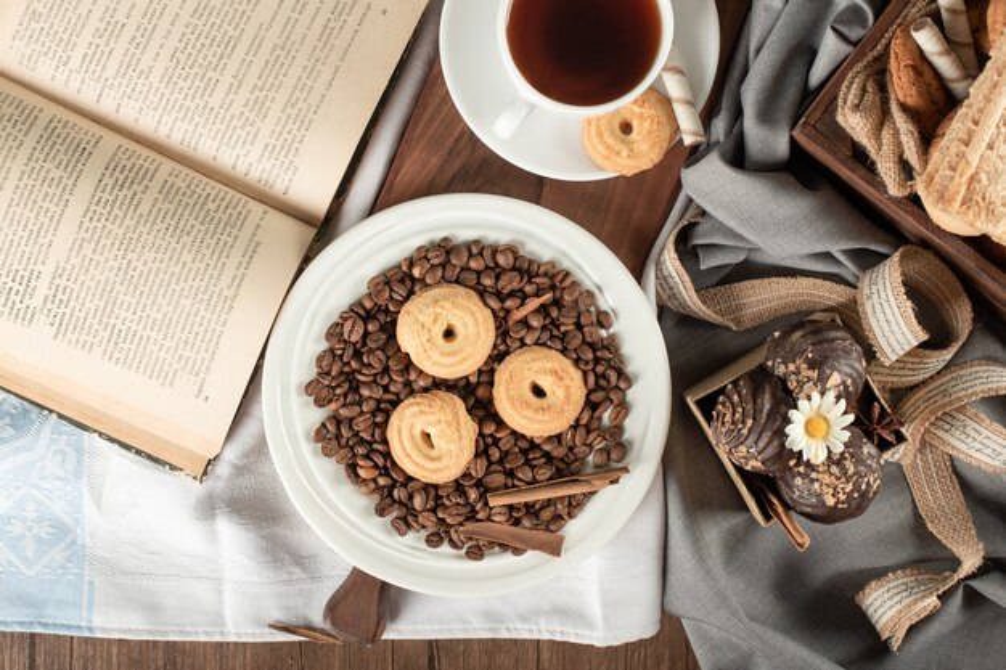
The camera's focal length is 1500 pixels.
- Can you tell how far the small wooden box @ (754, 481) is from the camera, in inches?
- Close to 31 inches.
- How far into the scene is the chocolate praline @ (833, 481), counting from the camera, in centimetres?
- I'd estimate 74 centimetres.
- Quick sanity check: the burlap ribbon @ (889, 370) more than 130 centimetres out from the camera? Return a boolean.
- false
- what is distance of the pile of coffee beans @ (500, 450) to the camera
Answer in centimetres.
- Maybe 79 centimetres.
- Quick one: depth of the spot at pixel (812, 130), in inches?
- Maybe 29 inches.
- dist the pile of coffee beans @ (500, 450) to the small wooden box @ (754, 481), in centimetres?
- Roughly 13 centimetres.
